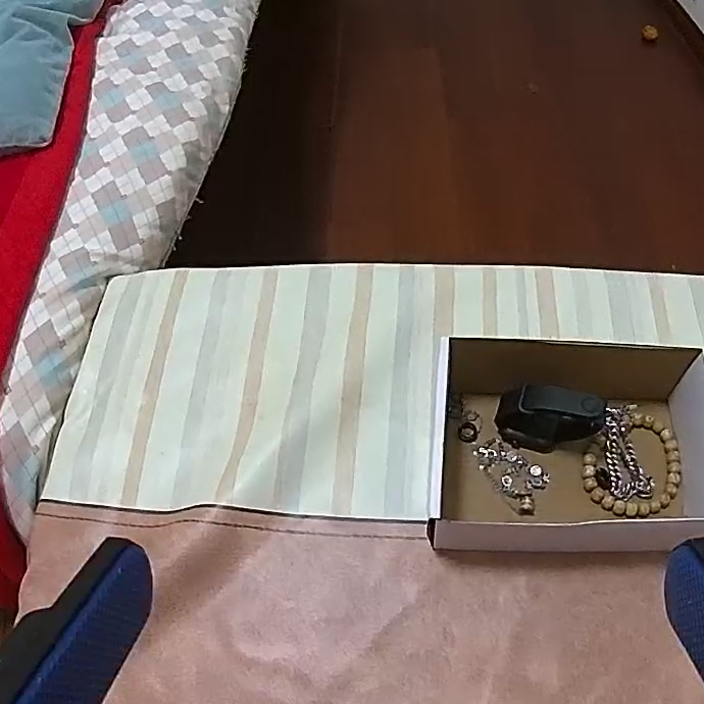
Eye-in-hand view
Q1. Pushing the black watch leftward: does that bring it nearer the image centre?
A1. yes

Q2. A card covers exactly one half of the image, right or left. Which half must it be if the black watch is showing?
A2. left

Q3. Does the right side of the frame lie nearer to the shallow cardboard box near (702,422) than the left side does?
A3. yes

